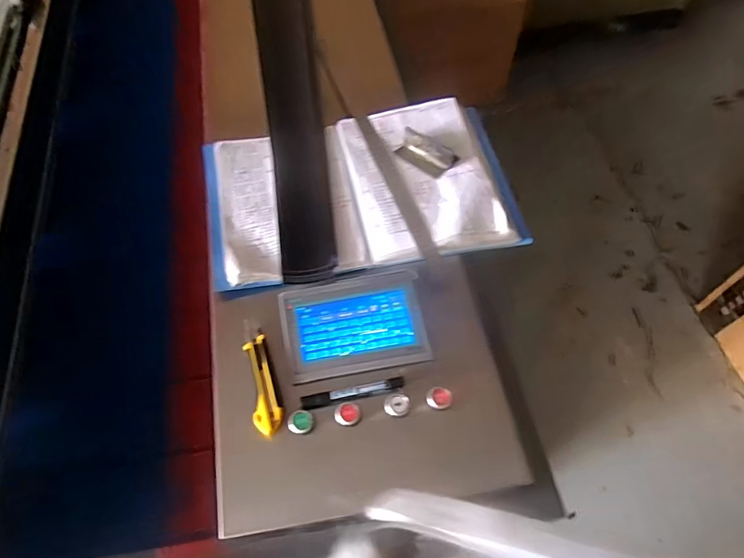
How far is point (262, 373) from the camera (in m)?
0.622
